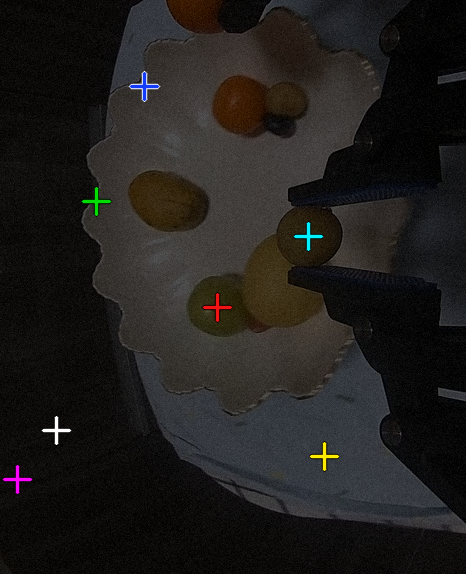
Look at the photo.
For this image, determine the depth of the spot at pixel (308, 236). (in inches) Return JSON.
{"result_in": 4.3}
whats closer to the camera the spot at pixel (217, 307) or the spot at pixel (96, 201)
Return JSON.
{"result": "spot at pixel (217, 307)"}
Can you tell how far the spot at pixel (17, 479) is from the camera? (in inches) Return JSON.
{"result_in": 14.7}
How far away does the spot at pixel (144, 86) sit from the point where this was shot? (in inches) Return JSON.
{"result_in": 10.0}
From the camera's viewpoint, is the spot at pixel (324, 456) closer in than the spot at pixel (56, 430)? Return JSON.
{"result": true}
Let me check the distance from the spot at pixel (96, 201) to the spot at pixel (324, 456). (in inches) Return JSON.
{"result_in": 12.2}
